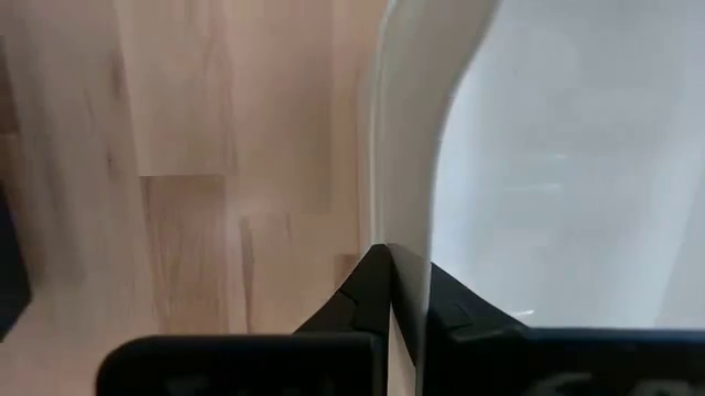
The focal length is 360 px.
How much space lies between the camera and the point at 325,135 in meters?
0.177

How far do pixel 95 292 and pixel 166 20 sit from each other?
0.433 feet

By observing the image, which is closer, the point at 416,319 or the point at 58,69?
the point at 416,319

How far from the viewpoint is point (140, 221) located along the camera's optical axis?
17.0cm

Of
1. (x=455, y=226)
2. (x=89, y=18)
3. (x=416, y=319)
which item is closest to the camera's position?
(x=416, y=319)

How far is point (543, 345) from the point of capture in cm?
3.6

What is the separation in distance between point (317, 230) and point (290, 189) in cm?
2.6

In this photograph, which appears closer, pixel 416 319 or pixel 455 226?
pixel 416 319

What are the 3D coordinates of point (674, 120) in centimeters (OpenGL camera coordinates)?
(17.4, 4.4, -19.6)

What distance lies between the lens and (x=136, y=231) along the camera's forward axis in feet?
0.559

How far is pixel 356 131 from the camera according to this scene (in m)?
0.179

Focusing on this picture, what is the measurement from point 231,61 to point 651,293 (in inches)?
10.89

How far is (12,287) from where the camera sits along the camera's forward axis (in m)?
0.160

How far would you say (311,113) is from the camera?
173 mm

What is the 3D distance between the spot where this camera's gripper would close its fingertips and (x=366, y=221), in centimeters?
8.3

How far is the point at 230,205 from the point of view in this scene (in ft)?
0.577

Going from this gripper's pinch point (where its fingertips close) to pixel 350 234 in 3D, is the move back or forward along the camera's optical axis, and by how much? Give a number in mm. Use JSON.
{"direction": "forward", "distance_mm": 82}

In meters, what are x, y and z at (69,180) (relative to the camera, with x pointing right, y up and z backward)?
(-0.130, 0.008, -0.160)

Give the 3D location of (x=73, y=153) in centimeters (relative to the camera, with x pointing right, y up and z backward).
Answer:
(-12.6, 2.0, -15.8)

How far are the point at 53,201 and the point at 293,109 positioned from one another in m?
0.116

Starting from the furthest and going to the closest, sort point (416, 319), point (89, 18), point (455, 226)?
1. point (455, 226)
2. point (89, 18)
3. point (416, 319)

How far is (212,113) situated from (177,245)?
0.218 feet

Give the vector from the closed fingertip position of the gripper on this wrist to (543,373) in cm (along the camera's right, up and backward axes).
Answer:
(0.8, 0.1, 7.2)

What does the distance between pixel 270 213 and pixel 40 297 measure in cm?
11.5

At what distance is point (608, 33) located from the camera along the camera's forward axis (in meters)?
0.180

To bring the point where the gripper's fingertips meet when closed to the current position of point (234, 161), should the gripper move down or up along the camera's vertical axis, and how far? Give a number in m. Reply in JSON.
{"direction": "up", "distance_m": 0.037}
